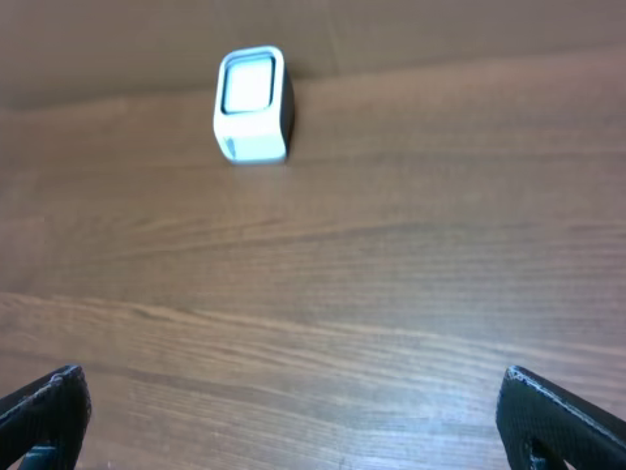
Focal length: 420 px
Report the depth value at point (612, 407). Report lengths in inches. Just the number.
13.0
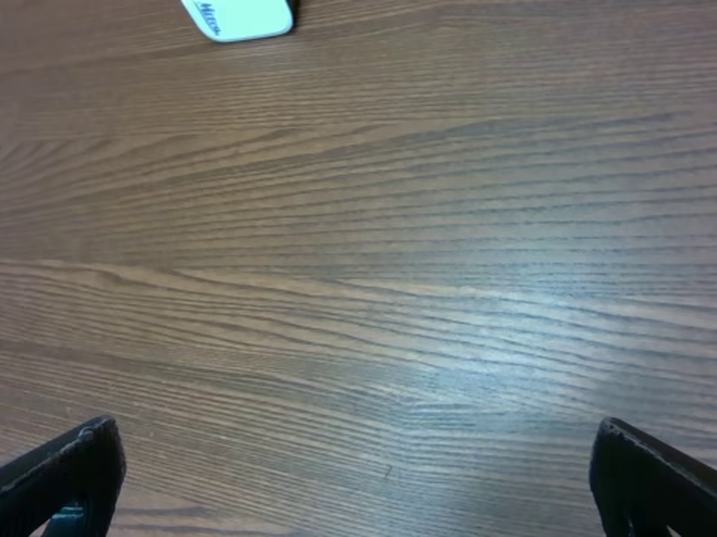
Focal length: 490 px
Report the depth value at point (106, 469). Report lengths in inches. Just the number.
3.5
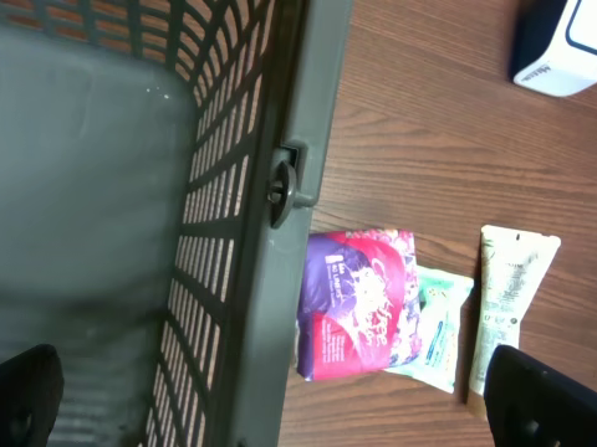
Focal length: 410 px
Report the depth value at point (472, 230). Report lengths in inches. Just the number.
19.2
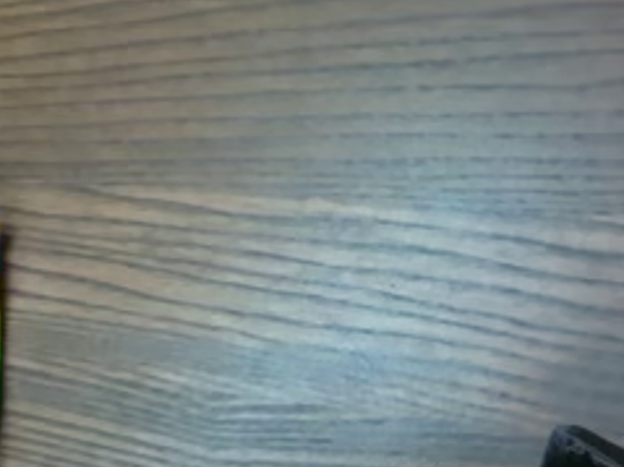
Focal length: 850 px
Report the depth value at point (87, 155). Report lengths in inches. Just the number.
13.1
